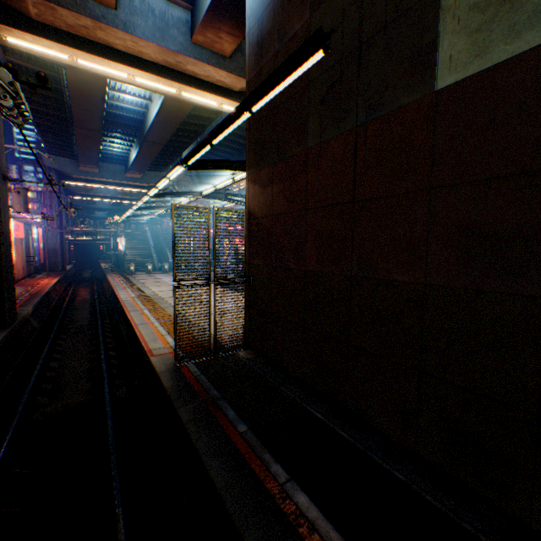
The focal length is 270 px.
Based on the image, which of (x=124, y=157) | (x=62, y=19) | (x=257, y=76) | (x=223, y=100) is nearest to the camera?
(x=257, y=76)

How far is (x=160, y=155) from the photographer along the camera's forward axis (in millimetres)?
35406

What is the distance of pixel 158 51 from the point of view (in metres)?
13.2

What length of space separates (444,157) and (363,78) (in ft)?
8.13

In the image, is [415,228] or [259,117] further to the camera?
[259,117]

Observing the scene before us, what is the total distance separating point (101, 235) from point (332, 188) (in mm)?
47701

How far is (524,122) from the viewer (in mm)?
3357

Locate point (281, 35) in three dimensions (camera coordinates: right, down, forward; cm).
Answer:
(29, -644, 739)

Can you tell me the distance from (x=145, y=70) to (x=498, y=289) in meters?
17.4

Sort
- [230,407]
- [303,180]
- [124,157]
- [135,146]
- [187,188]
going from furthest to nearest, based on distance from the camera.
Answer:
[187,188], [124,157], [135,146], [303,180], [230,407]

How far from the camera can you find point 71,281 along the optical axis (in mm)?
38062

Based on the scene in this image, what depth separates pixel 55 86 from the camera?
19875 mm

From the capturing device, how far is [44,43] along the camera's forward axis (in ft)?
39.0

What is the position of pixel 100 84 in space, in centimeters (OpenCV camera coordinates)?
(-1090, -1193, 1731)

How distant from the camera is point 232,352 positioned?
30.1 feet

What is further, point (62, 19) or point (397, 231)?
point (62, 19)

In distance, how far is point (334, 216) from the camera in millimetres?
6039

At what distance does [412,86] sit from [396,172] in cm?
136

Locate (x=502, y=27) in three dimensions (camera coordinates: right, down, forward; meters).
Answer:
(3.00, -3.14, 3.50)

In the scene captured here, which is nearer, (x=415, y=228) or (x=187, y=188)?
(x=415, y=228)

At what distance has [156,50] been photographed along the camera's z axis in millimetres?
13102

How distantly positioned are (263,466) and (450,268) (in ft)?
14.3

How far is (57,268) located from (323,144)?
43534mm
